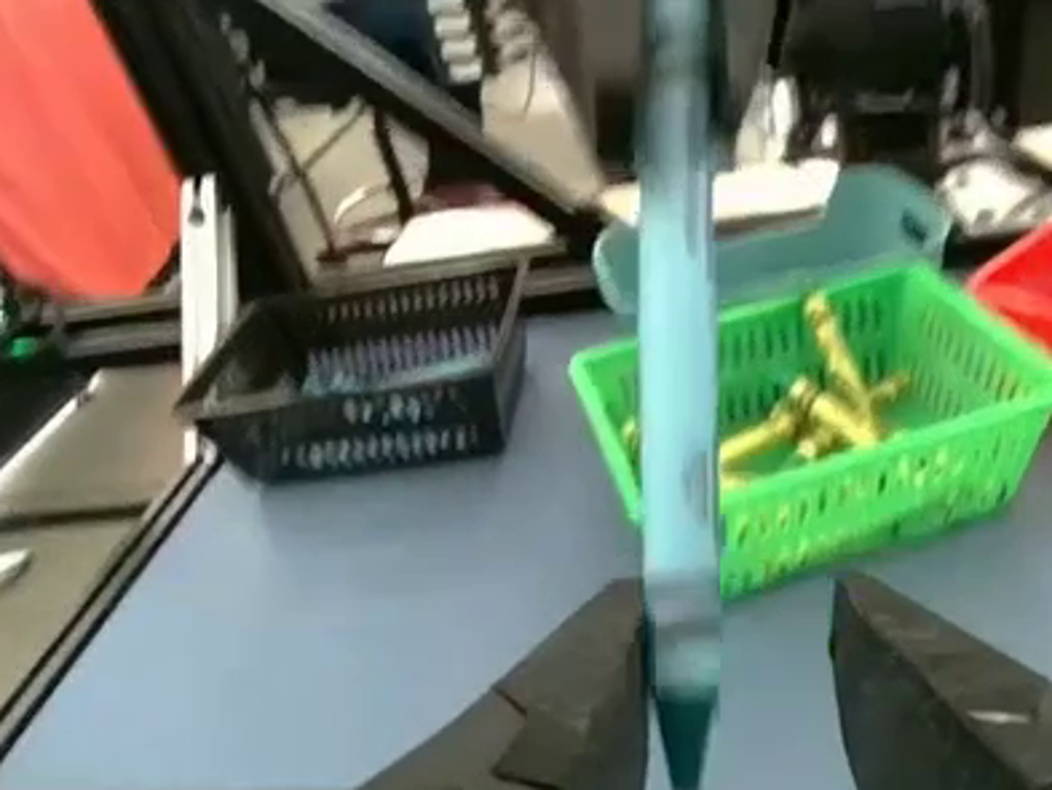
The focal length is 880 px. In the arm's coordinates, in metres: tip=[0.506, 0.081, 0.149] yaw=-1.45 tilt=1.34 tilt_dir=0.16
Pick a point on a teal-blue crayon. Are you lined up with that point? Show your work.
Teal-blue crayon: pixel (675, 403)
Going straight down, the gripper lands at: (738, 626)
Error right in the image: about -0.003 m
Error up in the image: about 0.006 m
Image right, in the arm's axes = (cos(yaw), sin(yaw)) = (cos(-1.45), sin(-1.45)) = (0.121, -0.993)
Image up, in the arm's axes = (-sin(yaw), cos(yaw)) = (0.993, 0.121)
Move = error right * image right + error up * image up = -0.003 * (0.121, -0.993) + 0.006 * (0.993, 0.121) = (0.006, 0.004) m
Goal = tip + move = (0.506, 0.081) + (0.006, 0.004) = (0.512, 0.085) m
Length of the move = sqrt(0.006^2 + 0.004^2) = 0.007 m
Lined up (within 0.02 m)? 0.007 < 0.02, so yes
